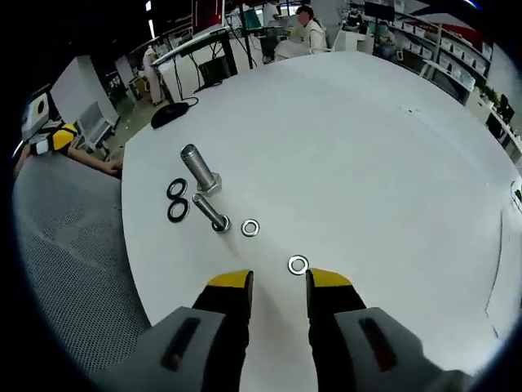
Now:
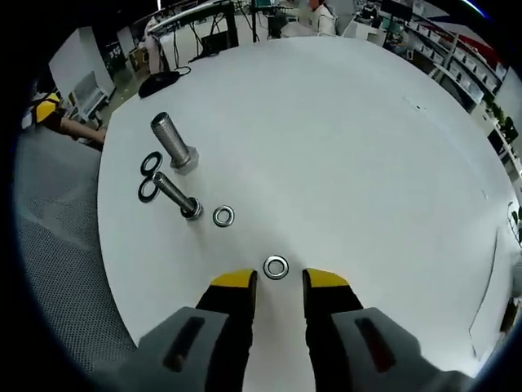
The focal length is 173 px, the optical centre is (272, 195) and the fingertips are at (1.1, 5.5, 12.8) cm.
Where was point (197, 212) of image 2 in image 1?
[227, 227]
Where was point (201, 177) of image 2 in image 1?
[225, 198]
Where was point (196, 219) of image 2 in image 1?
[225, 232]
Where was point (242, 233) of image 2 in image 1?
[267, 240]
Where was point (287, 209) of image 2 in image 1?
[302, 218]
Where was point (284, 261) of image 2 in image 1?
[305, 259]
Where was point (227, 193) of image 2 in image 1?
[249, 210]
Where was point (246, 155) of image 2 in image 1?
[262, 176]
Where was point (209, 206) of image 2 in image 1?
[236, 221]
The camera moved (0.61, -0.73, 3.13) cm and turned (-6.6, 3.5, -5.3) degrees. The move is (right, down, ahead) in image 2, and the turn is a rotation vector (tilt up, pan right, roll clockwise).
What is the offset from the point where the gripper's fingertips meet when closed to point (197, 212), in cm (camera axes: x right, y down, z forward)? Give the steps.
In image 1: (227, 227)
Lens distortion: too large to triangulate
Estimated depth ≈ 14.1 cm
Right of the camera ≈ -6.6 cm
Down from the camera ≈ 1.5 cm
From the fingertips = (right, down, depth) − fingertips = (-6.6, 1.5, 14.1) − (1.1, 5.5, 12.8) = (-7.7, -4.0, 1.3) cm
Between the fingers? no
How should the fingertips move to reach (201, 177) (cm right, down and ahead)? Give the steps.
In image 1: (225, 198)
Lens distortion: too large to triangulate
Estimated depth ≈ 16.5 cm
Right of the camera ≈ -7.2 cm
Down from the camera ≈ -1.8 cm
From the fingertips = (right, down, depth) − fingertips = (-7.2, -1.8, 16.5) − (1.1, 5.5, 12.8) = (-8.3, -7.3, 3.7) cm
Between the fingers? no
